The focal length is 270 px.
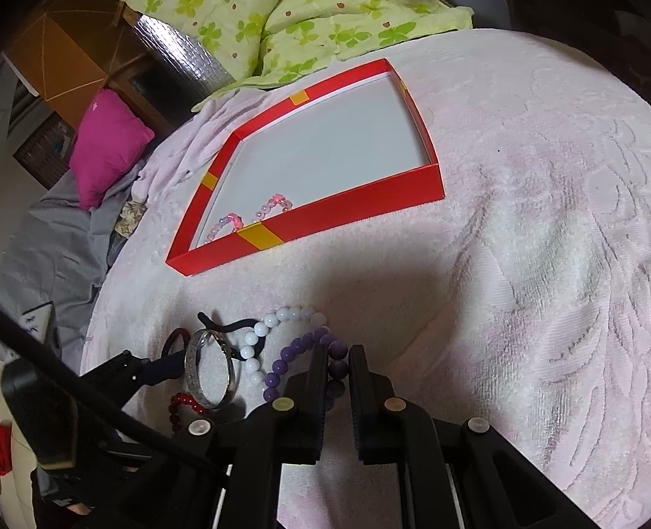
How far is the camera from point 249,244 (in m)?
0.213

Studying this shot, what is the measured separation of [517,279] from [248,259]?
0.655ft

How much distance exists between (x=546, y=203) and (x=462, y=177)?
0.208 feet

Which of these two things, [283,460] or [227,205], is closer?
[283,460]

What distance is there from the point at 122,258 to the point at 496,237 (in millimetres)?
721

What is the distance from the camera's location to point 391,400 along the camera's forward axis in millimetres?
73

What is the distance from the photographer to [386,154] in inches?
8.09

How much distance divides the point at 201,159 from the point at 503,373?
646 millimetres

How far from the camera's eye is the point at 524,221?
12.7cm

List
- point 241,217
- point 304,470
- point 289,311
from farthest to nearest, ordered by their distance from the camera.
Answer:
1. point 241,217
2. point 289,311
3. point 304,470

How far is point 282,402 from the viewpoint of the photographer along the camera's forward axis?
0.073 m

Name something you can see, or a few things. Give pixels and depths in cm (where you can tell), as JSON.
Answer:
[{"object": "magenta pillow", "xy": [109, 146]}, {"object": "purple bead bracelet", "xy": [282, 366]}, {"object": "silver bangle", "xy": [197, 375]}, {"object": "white bead bracelet", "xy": [249, 351]}, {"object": "green flowered quilt", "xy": [294, 20]}, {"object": "red box", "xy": [357, 204], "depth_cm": 17.2}]

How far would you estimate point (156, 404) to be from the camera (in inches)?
8.06

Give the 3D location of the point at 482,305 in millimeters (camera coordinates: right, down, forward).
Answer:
(76, 19, 114)

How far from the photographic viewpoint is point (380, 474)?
0.100m

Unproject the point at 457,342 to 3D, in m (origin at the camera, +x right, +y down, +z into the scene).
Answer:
(0.063, 0.036, 0.114)

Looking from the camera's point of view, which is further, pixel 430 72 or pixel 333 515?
pixel 430 72

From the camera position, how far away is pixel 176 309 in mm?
259
